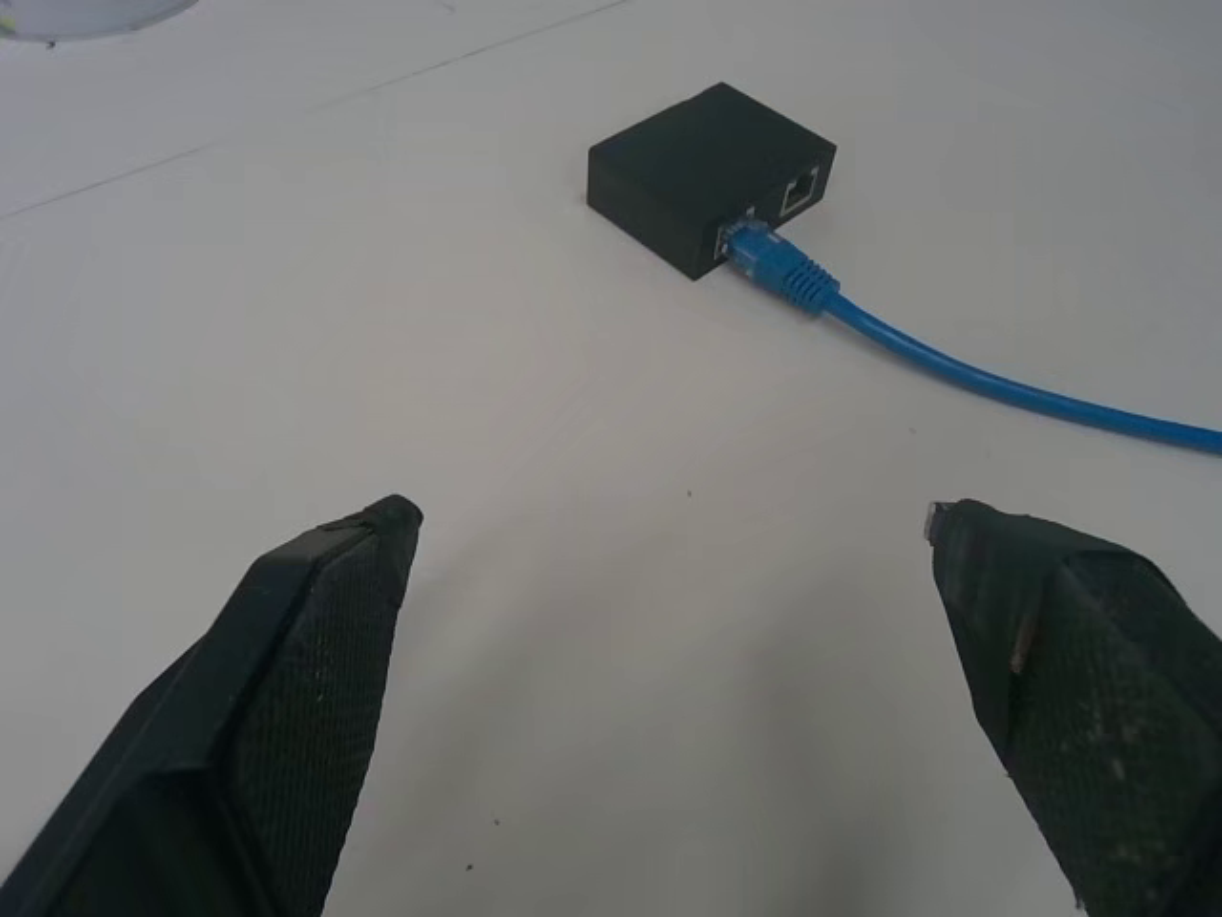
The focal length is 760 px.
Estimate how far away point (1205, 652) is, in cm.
6.1
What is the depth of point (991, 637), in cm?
8.4
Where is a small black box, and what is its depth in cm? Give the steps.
Pixel: (715, 161)
Edge pixels: (621, 228), (788, 120)
Apparent size = √((788 − 621)² + (228 − 120)²) = 199 px
True size ≈ 5.8 cm
Distance from the camera = focal length × true size / apparent size = 760 × 5.8 / 199 = 22.2 cm
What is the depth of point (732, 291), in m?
0.199
